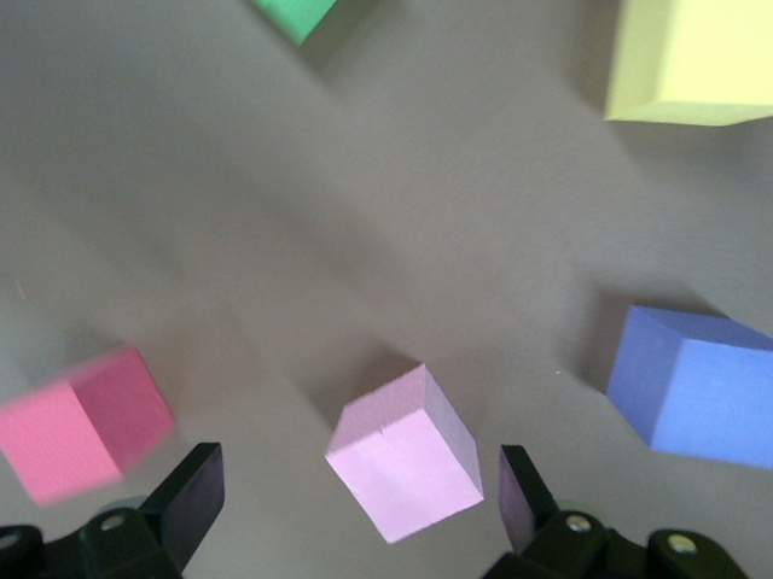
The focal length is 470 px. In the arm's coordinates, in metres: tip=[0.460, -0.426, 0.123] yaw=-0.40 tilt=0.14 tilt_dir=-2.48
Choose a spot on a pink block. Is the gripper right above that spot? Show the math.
Pink block: pixel (401, 449)
Going straight down, the gripper lands at: (388, 350)
Error right in the image ≈ 0.010 m
Error up in the image ≈ -0.029 m
Image right, in the arm's axes = (cos(yaw), sin(yaw)) = (cos(-0.40), sin(-0.40)) = (0.921, -0.389)
Image up, in the arm's axes = (-sin(yaw), cos(yaw)) = (0.389, 0.921)
Move = error right × image right + error up × image up = 0.010 × (0.921, -0.389) + (-0.029) × (0.389, 0.921) = (-0.002, -0.031) m
Goal = tip + move = (0.460, -0.426) + (-0.002, -0.031) = (0.458, -0.457) m
Distance to move = √((-0.002)² + (-0.031)²) = 0.031 m
Lined up (within 0.02 m)? 0.031 ≥ 0.02, so no
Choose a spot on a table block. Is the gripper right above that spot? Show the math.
Table block: pixel (691, 382)
Going straight down, the gripper lands at: (388, 350)
Error right in the image ≈ 0.146 m
Error up in the image ≈ 0.006 m (measured parallel to the ground, though from here the point appears below the landing spot)
Image right, in the arm's axes = (cos(yaw), sin(yaw)) = (cos(-0.40), sin(-0.40)) = (0.921, -0.389)
Image up, in the arm's axes = (-sin(yaw), cos(yaw)) = (0.389, 0.921)
Move = error right × image right + error up × image up = 0.146 × (0.921, -0.389) + 0.006 × (0.389, 0.921) = (0.137, -0.051) m
Goal = tip + move = (0.460, -0.426) + (0.137, -0.051) = (0.597, -0.477) m
Distance to move = √(0.137² + (-0.051)²) = 0.146 m
Lined up (within 0.02 m)? 0.146 ≥ 0.02, so no
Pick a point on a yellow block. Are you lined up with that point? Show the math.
Yellow block: pixel (693, 59)
Going straight down, the gripper lands at: (388, 350)
Error right in the image ≈ 0.132 m
Error up in the image ≈ 0.146 m
Image right, in the arm's axes = (cos(yaw), sin(yaw)) = (cos(-0.40), sin(-0.40)) = (0.921, -0.389)
Image up, in the arm's axes = (-sin(yaw), cos(yaw)) = (0.389, 0.921)
Move = error right × image right + error up × image up = 0.132 × (0.921, -0.389) + 0.146 × (0.389, 0.921) = (0.178, 0.083) m
Goal = tip + move = (0.460, -0.426) + (0.178, 0.083) = (0.638, -0.343) m
Distance to move = √(0.178² + 0.083²) = 0.196 m
Lined up (within 0.02 m)? 0.196 ≥ 0.02, so no
